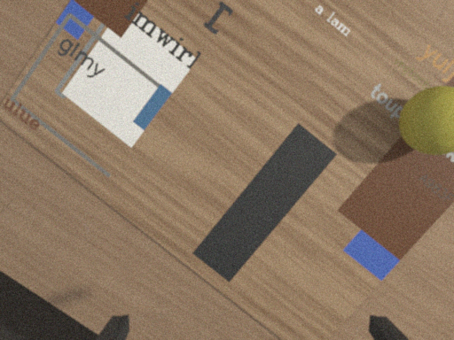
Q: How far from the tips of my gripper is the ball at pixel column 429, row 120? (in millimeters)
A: Approximately 155 millimeters.
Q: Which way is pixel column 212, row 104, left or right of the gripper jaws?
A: Left.
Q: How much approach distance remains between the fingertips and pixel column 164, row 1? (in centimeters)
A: Approximately 13.4 centimeters.
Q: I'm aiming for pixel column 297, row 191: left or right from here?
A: Right.
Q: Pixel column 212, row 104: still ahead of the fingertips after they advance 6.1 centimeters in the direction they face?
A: Yep.
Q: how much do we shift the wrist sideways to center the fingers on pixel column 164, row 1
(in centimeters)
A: 5.1 centimeters left.
